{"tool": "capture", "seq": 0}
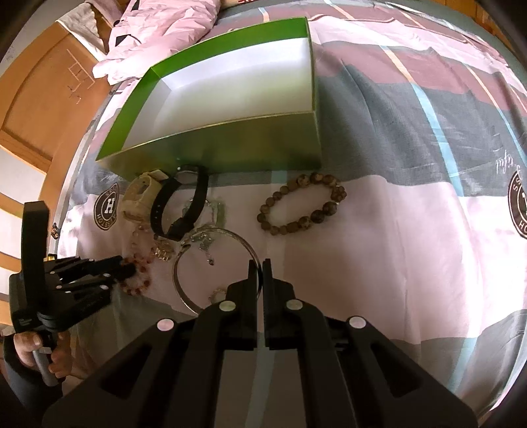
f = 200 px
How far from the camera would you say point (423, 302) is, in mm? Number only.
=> 111
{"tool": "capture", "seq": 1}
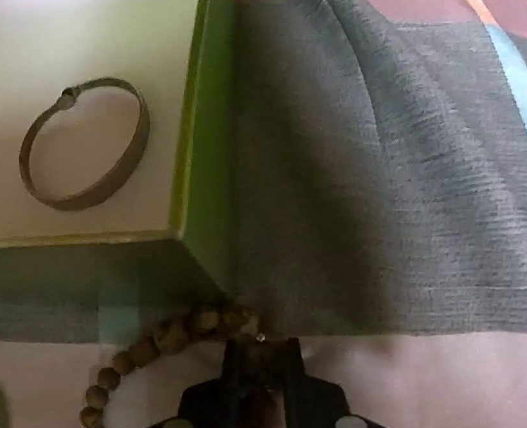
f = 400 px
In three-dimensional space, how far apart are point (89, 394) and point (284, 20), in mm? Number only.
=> 174
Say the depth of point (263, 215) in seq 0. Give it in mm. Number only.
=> 176
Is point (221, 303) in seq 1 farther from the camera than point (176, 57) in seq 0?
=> no
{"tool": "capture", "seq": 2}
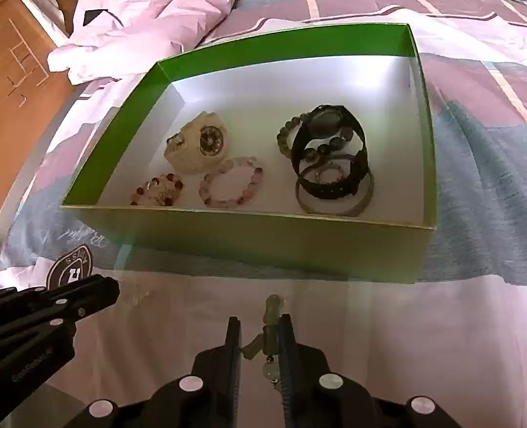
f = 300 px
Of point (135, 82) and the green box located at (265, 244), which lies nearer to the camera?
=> green box located at (265, 244)
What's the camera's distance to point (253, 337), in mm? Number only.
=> 184
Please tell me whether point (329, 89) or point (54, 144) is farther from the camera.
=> point (54, 144)
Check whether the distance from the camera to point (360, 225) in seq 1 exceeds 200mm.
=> no
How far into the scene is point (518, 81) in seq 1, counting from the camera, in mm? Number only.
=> 157
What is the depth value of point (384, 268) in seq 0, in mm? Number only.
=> 132
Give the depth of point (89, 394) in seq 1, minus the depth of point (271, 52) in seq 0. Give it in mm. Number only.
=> -109
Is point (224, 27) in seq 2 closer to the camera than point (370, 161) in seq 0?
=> no
